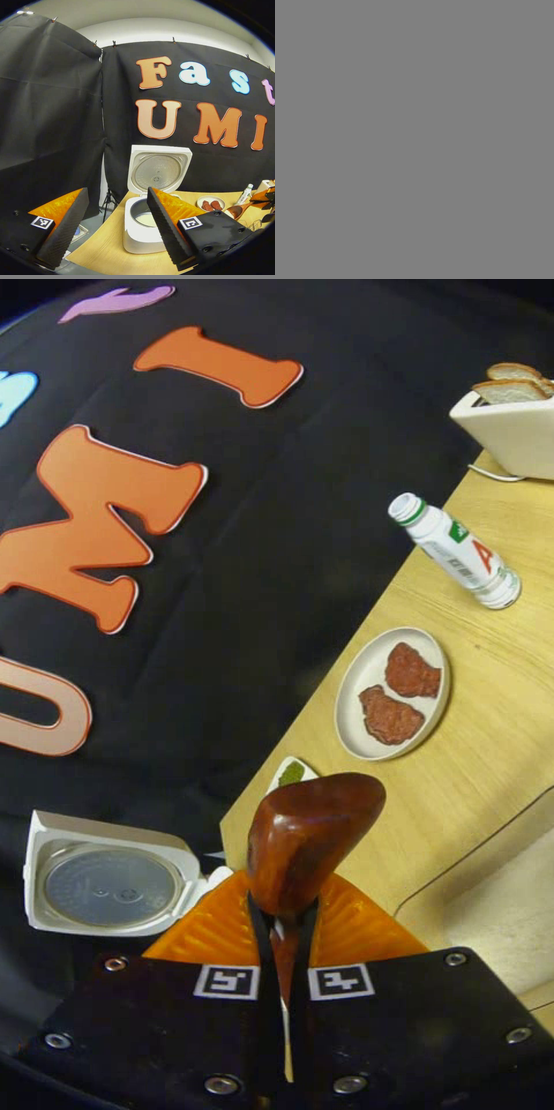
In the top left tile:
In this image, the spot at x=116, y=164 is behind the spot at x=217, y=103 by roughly 13in.
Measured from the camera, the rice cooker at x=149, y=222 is 17in away.
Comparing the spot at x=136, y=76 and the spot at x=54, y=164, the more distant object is the spot at x=136, y=76.
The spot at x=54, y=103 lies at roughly 21in from the camera.
